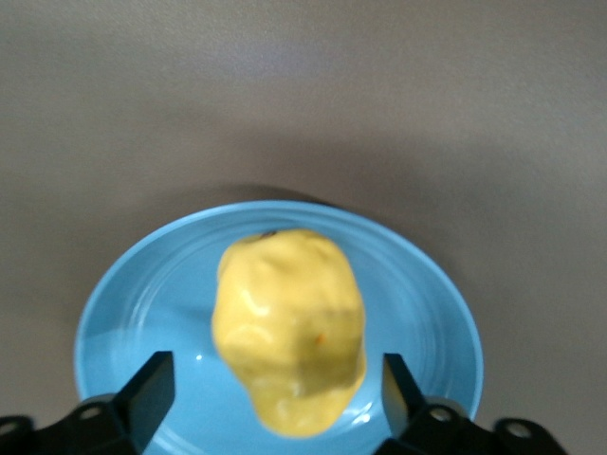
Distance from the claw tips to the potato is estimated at 4 cm.
